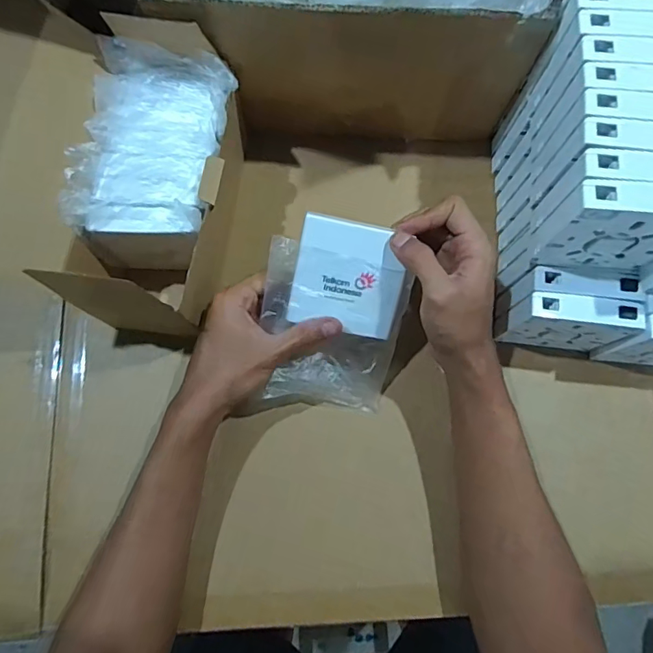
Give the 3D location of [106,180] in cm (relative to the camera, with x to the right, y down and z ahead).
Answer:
(-17.0, -11.2, 37.0)

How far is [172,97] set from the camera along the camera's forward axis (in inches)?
15.33

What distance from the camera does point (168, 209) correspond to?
0.37m

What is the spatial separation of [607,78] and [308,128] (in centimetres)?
29.6

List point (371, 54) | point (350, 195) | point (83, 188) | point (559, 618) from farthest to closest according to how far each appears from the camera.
point (350, 195), point (371, 54), point (83, 188), point (559, 618)

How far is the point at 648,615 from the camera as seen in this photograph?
1.03m

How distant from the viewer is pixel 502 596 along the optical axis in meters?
0.34

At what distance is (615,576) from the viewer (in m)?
0.40

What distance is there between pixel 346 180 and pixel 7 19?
0.29m

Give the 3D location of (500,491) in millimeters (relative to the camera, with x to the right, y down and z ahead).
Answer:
(127, 121, 350)

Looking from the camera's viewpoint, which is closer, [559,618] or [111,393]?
[559,618]

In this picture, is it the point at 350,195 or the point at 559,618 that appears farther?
the point at 350,195

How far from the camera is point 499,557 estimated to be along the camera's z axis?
1.130 ft

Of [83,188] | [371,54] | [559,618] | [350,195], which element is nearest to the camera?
[559,618]

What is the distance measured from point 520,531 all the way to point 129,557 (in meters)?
0.28

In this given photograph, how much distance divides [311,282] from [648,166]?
0.23m

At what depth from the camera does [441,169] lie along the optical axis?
0.49 m

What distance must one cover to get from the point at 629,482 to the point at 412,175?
0.35 metres

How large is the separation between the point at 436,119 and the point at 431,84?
35mm

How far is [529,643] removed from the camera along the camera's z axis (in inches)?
12.67

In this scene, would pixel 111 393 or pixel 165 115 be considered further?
pixel 111 393

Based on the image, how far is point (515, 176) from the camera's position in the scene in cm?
43.5

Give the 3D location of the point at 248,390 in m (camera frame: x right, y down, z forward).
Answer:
(-0.060, 0.050, 0.371)
